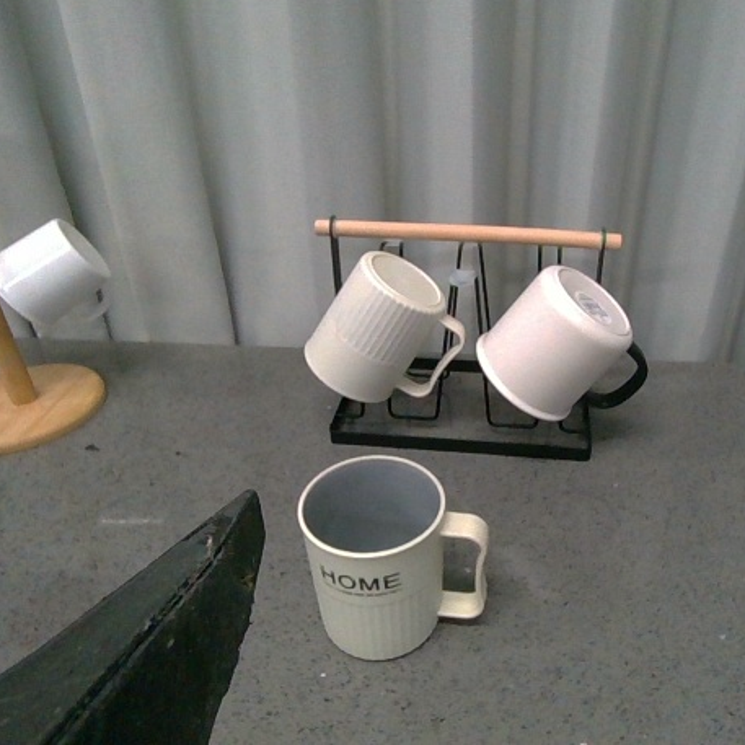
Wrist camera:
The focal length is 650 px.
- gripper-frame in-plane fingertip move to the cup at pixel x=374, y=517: left 6.8 centimetres, down 23.4 centimetres
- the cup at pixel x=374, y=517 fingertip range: 34.4 centimetres
